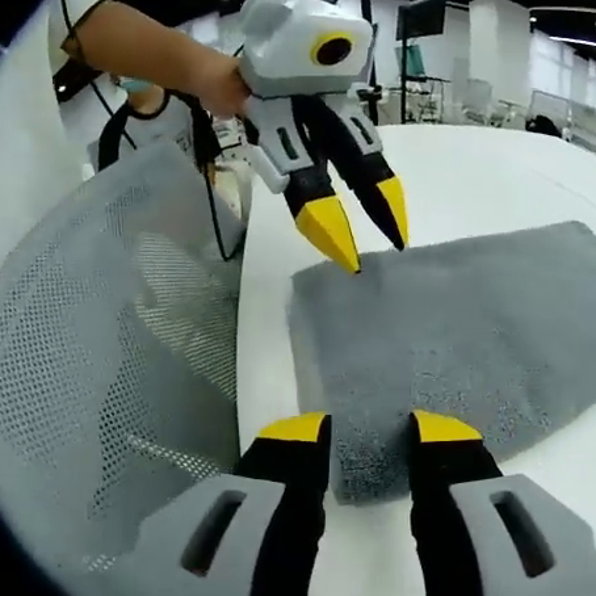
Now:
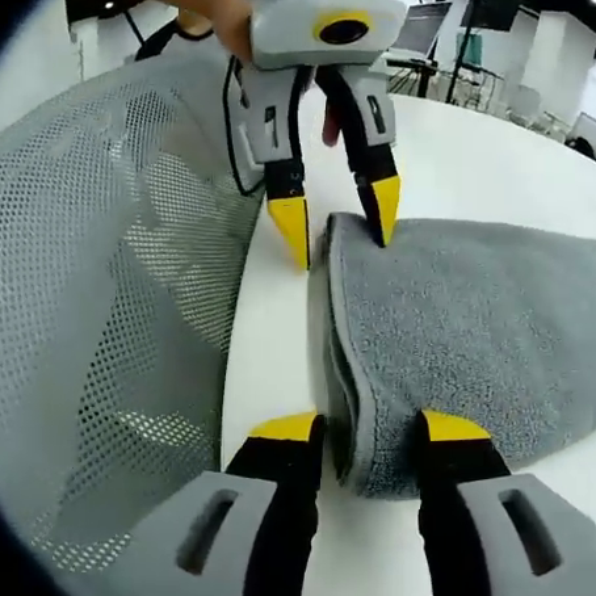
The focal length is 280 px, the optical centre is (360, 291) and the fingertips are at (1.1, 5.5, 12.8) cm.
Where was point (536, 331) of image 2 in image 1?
[505, 331]
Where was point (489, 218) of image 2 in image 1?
[450, 234]
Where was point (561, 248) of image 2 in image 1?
[527, 242]
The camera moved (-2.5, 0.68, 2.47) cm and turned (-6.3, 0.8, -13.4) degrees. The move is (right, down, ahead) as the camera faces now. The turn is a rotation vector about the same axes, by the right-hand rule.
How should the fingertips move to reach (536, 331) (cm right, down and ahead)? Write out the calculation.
In image 1: (505, 331)
Lens distortion: too large to triangulate
Estimated depth ≈ 15.4 cm
Right of the camera ≈ 11.4 cm
Down from the camera ≈ 2.6 cm
From the fingertips = (right, down, depth) - fingertips = (11.4, 2.6, 15.4) - (1.1, 5.5, 12.8) = (10.3, -2.9, 2.6) cm
Is that point where the fingertips would close? no
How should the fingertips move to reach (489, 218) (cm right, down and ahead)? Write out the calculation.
In image 1: (450, 234)
Lens distortion: too large to triangulate
Estimated depth ≈ 25.0 cm
Right of the camera ≈ 12.8 cm
Down from the camera ≈ -7.3 cm
From the fingertips = (right, down, depth) - fingertips = (12.8, -7.3, 25.0) - (1.1, 5.5, 12.8) = (11.7, -12.8, 12.2) cm
Is that point where the fingertips would close? no
